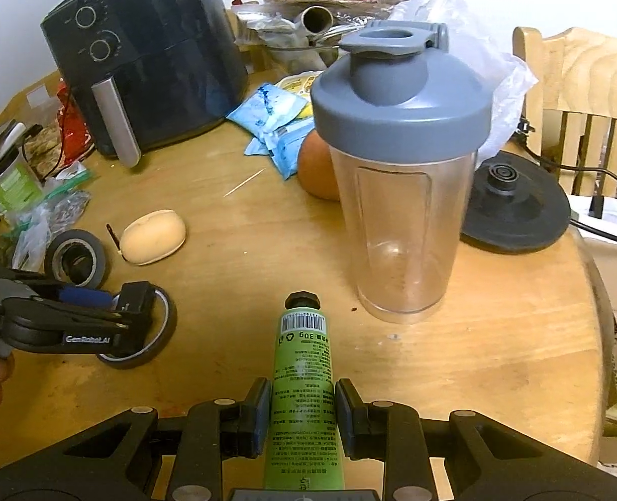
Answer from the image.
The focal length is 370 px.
Q: does the empty shaker bottle at (x=400, y=184) sit further than 30 centimetres away from the lens
(yes/no)
A: no
Q: Tell me how far into the scene the green tube at (x=305, y=385) sits, measured from the camera. Use cm. Digits only.
A: 13
Q: How far is point (x=389, y=177) from me, looking through this camera? Use cm. Digits only.
A: 17
Q: point (x=589, y=350) further from lens than point (x=508, y=236)
(yes/no)
A: no
